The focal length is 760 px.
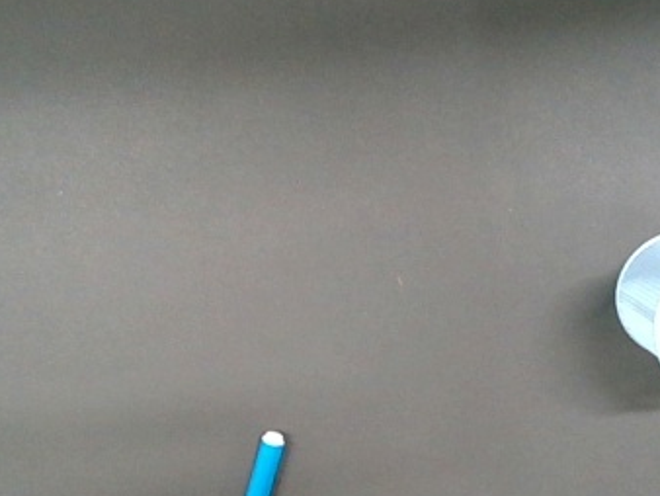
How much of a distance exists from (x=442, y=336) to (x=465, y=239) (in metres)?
0.066

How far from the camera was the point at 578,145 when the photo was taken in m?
0.480

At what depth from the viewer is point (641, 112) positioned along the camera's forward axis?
0.474 meters

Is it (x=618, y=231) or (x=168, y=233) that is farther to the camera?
(x=168, y=233)

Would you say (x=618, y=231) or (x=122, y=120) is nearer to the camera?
(x=618, y=231)

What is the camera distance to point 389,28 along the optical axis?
0.492 metres

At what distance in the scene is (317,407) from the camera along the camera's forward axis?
512mm

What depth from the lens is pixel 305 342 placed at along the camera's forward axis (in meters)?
0.510

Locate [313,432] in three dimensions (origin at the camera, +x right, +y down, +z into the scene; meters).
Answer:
(-0.011, 0.128, 0.513)

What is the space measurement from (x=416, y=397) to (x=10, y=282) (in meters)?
0.295

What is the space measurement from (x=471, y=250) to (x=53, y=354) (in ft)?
0.985

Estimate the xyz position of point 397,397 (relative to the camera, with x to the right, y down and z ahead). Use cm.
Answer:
(4.6, 10.1, 50.4)

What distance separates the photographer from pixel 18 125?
52.7 cm

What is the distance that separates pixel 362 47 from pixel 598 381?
0.265 meters

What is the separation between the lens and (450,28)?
48.7 centimetres

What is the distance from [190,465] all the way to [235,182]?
201 mm

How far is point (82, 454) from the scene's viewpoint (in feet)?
1.758

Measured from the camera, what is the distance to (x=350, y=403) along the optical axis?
509mm

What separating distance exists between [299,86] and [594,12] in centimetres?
18.8

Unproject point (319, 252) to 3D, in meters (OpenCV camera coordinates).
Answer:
(-0.007, 0.004, 0.505)

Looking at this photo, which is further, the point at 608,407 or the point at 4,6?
the point at 4,6
